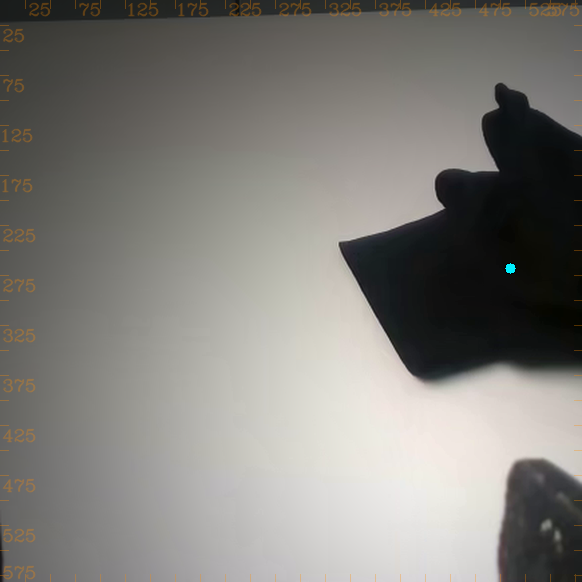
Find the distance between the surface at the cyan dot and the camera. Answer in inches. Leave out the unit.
15.3
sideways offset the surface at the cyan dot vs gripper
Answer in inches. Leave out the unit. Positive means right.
6.9
